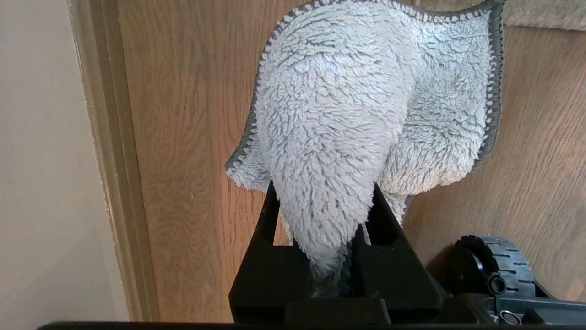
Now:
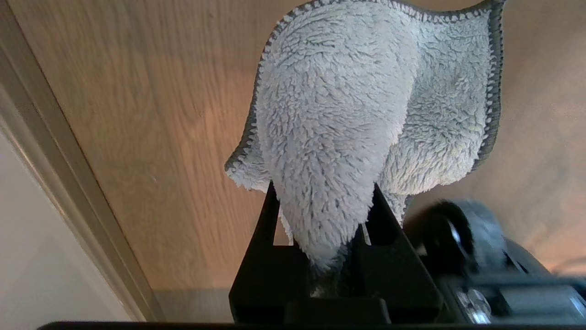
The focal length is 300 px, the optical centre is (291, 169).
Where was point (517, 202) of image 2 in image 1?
[542, 248]
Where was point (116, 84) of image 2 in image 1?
[179, 104]
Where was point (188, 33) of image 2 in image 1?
[242, 66]
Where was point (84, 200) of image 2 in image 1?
[129, 206]
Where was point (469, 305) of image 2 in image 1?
[500, 320]
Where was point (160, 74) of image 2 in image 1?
[215, 98]
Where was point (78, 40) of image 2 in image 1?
[161, 68]
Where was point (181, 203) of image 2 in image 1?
[210, 224]
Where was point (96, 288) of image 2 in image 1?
[117, 303]
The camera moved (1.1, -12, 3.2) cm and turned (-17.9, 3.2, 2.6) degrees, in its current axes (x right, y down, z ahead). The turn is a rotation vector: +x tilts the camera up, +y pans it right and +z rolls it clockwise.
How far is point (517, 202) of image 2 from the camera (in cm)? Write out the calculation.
In image 1: (542, 248)
Lens distortion: small
Corrected for the turn = (542, 248) rotated by (17.9, -3.2, -2.6) degrees = (510, 141)
Parallax in y = 141 - 202 = -61 px
Pixels from centre = 141 - 169 = -28 px
Depth = (focal length * move down - pixels from centre * move ahead) / parallax = (300 * (-12) - (-28) * 3.2) / (-61) = (-3600 - (-89.6)) / (-61) = -3510.4 / (-61) = 57.5 cm
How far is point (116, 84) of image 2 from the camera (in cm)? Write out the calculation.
In image 1: (179, 104)
Lens distortion: small
Corrected for the turn = (179, 104) rotated by (17.9, -3.2, -2.6) degrees = (138, -2)
Parallax in y = -2 - 84 = -86 px
Pixels from centre = -2 - 169 = -171 px
Depth = (focal length * move down - pixels from centre * move ahead) / parallax = (300 * (-12) - (-171) * 3.2) / (-86) = (-3600 - (-547.2)) / (-86) = -3052.8 / (-86) = 35.5 cm
